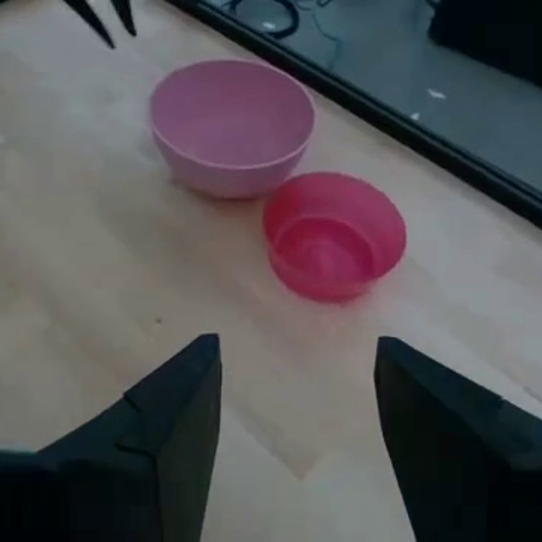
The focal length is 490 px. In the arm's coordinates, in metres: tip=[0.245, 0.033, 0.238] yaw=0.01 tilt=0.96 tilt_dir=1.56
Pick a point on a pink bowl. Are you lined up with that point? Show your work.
Pink bowl: at (234, 113)
Spot straight below the gripper: (257, 523)
Error right in the picture ~ -0.022 m
Error up in the picture ~ 0.363 m
Picture right, in the arm's axes = (cos(yaw), sin(yaw)) = (cos(0.01), sin(0.01)) = (1.000, 0.010)
Picture up, in the arm's axes = (-sin(yaw), cos(yaw)) = (-0.010, 1.000)
Move = error right * picture right + error up * picture up = -0.022 * (1.000, 0.010) + 0.363 * (-0.010, 1.000) = (-0.026, 0.363) m
New position = tip + move = (0.245, 0.033) + (-0.026, 0.363) = (0.219, 0.396) m
Length of the move = sqrt((-0.026)**2 + 0.363**2) = 0.364 m
Lined up (within 0.02 m)? 0.364 >= 0.02, so no
